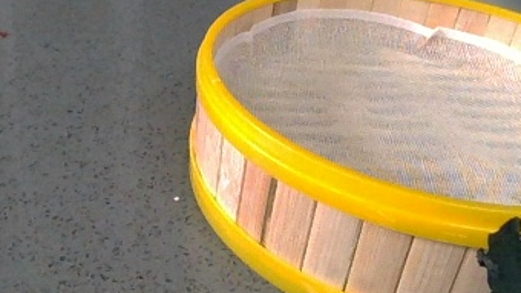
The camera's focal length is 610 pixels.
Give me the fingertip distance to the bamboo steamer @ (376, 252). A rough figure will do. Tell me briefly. 141 millimeters from the fingertips.
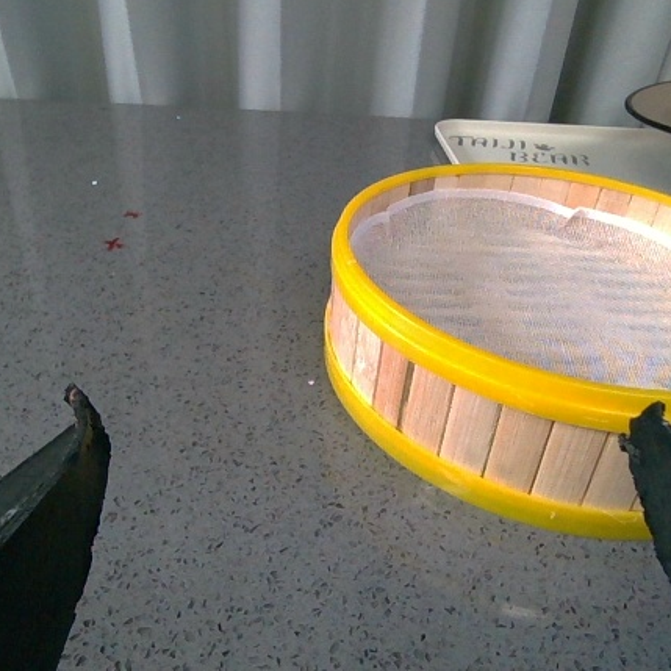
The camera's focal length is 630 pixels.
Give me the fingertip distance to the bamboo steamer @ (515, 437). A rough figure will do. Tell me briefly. 140 millimeters from the fingertips.
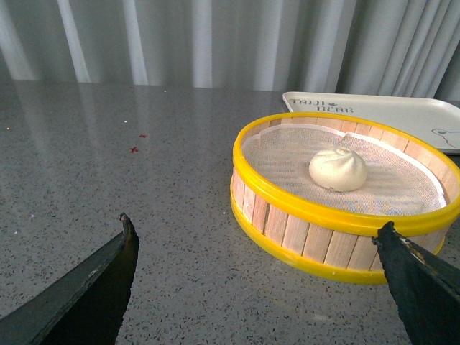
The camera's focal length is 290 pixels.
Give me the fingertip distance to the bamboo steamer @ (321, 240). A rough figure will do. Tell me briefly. 138 millimeters from the fingertips.
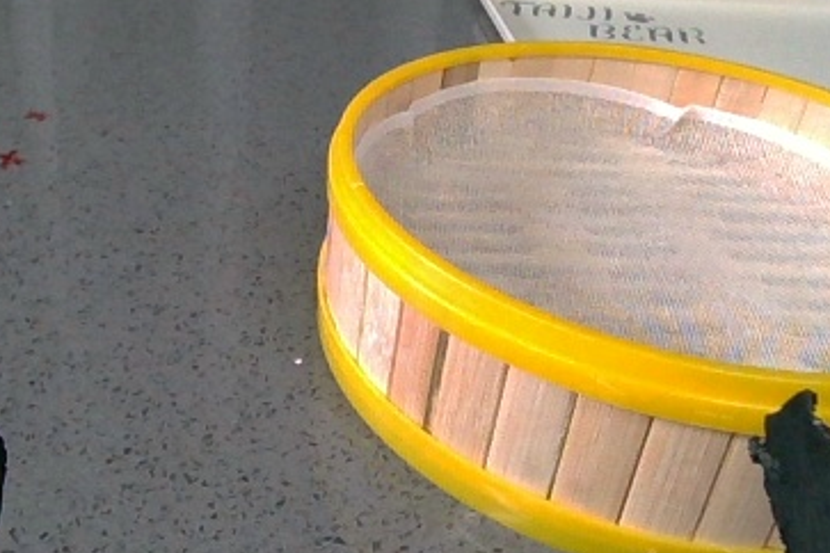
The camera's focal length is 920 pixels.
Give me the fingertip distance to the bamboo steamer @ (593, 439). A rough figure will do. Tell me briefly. 140 millimeters from the fingertips.
